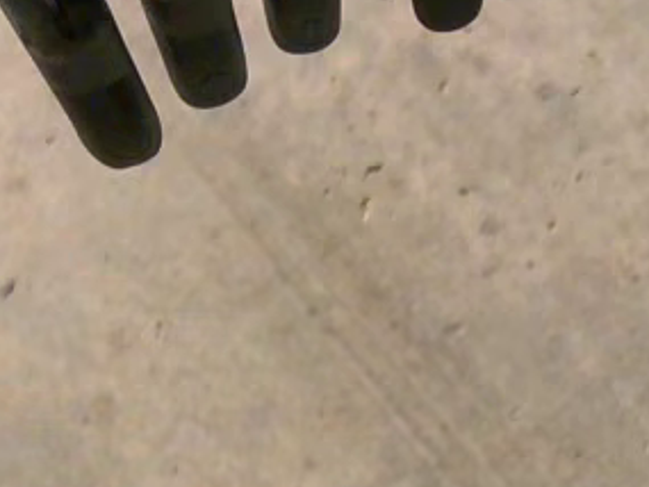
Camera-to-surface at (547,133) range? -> 0.582 meters.
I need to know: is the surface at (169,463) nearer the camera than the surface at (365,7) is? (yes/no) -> Yes.
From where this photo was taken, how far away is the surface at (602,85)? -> 0.598 meters.
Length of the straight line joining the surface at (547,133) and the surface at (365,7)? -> 0.143 meters.
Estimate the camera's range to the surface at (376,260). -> 0.544 meters.
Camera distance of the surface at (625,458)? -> 0.510 meters.
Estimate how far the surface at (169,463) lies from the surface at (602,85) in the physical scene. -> 0.368 meters.
